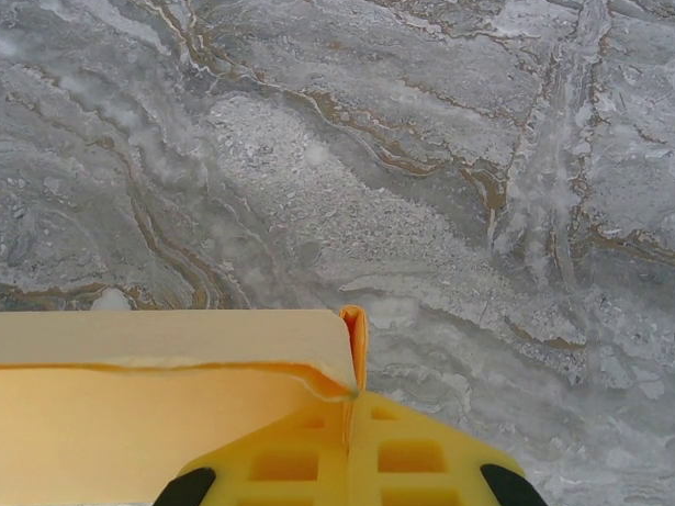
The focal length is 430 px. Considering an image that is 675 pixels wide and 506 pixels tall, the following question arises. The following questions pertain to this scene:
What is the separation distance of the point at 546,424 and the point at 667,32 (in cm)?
25.2

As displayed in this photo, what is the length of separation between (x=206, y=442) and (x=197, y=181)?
0.525ft

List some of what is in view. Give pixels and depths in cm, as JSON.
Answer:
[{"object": "desk", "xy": [427, 158], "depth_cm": 23.2}]

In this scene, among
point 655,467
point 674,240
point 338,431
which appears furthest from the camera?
point 674,240

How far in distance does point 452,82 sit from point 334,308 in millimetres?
149

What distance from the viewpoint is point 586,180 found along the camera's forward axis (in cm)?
23.0

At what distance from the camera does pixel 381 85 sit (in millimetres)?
246

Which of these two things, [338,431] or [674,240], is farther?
[674,240]

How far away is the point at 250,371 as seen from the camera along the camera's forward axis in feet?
0.28

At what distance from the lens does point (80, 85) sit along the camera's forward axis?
24.0cm

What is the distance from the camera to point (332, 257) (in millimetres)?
213

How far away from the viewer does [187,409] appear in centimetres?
8.9

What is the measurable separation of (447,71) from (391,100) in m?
0.04

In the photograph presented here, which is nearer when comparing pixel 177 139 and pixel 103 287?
pixel 103 287

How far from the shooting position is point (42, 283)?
206 mm

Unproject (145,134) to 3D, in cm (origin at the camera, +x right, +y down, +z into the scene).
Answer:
(-10.4, -6.4, 23.2)

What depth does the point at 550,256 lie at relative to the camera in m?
0.22

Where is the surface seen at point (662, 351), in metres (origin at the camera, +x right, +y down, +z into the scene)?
(0.157, 0.048, 0.203)
